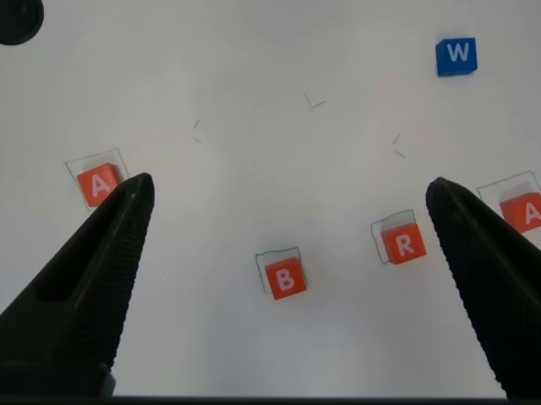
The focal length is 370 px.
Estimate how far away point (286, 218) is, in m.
0.330
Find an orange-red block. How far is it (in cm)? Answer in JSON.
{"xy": [99, 180], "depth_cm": 31.0}
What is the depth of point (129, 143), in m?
0.326
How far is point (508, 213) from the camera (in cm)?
32.8
